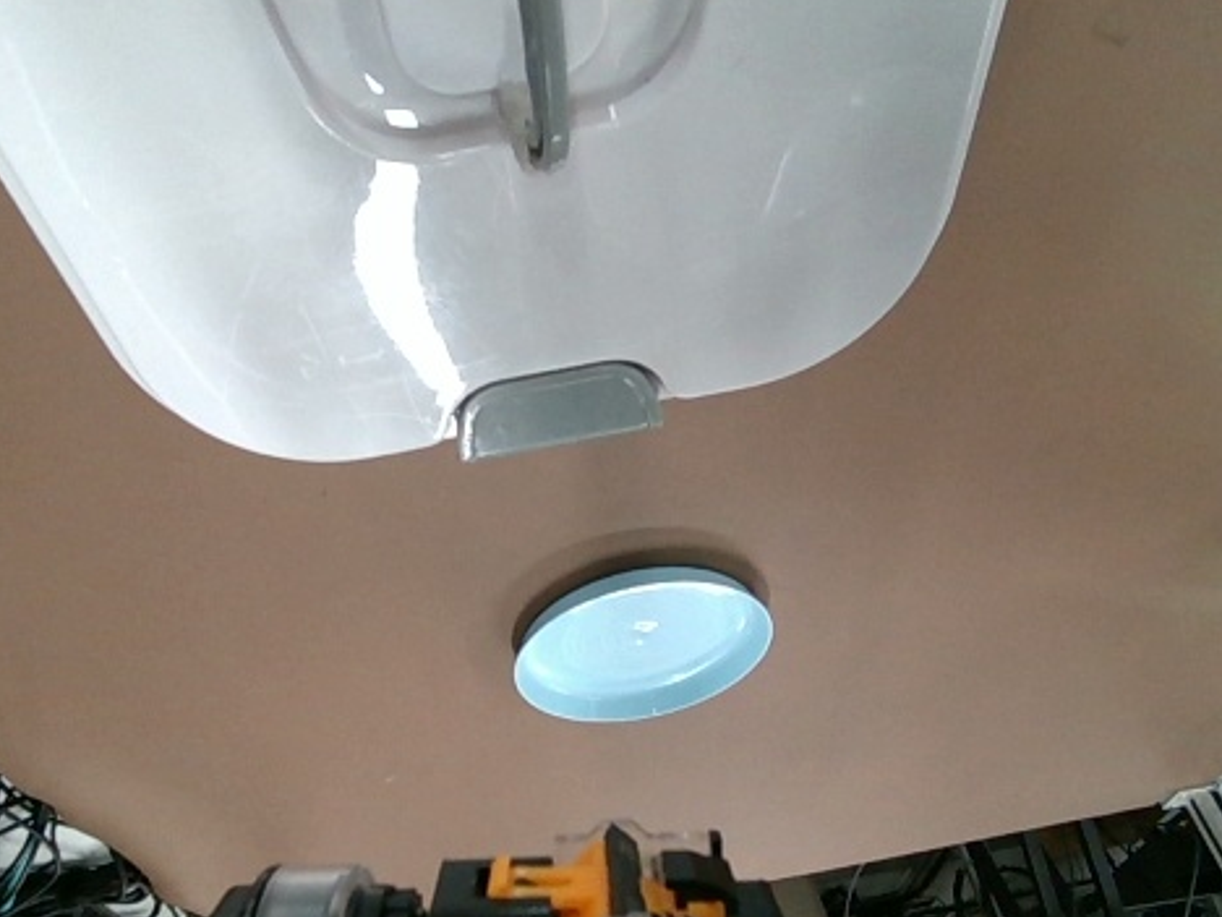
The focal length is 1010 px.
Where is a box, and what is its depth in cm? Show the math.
Position in the image: (768, 212)
Opposite edges: (9, 192), (954, 192)
Apparent size = 954 - 9 = 945 px
Real size ≈ 23.8 cm
Distance from the camera = focal length · real size / apparent size = 1010 · 23.8 / 945 = 25.4 cm
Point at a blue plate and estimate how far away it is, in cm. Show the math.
Position in the image: (643, 646)
Opposite edges: (514, 665), (772, 622)
Apparent size = √((772 - 514)² + (665 - 622)²) = 262 px
Real size ≈ 18.3 cm
Distance from the camera = focal length · real size / apparent size = 1010 · 18.3 / 262 = 70.5 cm
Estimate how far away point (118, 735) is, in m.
0.721
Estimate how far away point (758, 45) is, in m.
0.230
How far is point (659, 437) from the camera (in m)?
0.561
